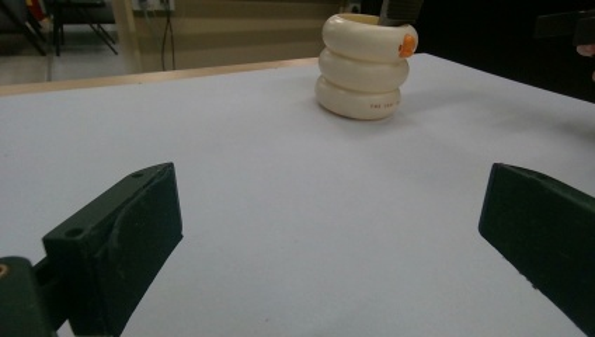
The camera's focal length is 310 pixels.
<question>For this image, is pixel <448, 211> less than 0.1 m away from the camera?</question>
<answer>No</answer>
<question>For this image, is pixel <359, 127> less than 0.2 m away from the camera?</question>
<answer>No</answer>
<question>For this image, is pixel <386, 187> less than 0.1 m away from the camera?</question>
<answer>No</answer>
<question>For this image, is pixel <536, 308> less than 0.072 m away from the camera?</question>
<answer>No</answer>
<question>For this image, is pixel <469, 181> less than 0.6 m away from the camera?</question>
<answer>Yes</answer>
